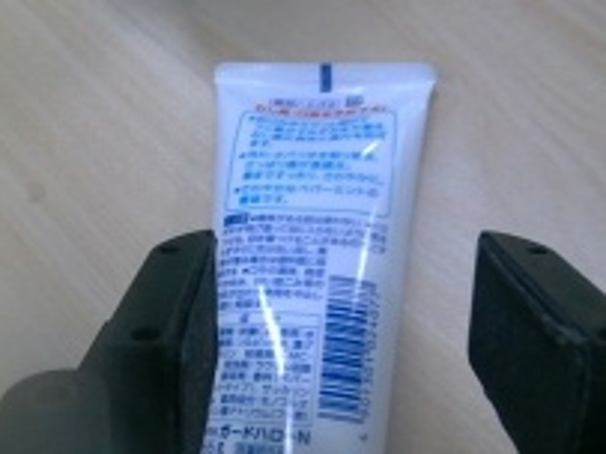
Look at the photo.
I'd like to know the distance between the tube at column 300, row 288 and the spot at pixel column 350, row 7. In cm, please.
Close to 9.2 centimeters.
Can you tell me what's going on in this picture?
A white tube covered in Japanese text and a barcode lies on a pale wood-look surface, with dark gripper fingers on either side of it.
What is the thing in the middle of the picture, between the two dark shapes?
A white tube with printed text
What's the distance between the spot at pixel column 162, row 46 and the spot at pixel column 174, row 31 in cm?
roughly 0.6 centimeters
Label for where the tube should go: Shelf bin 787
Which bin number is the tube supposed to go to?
It should go to bin 787.
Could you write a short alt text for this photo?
A robot gripper's view of a printed white tube lying on a light wooden surface.
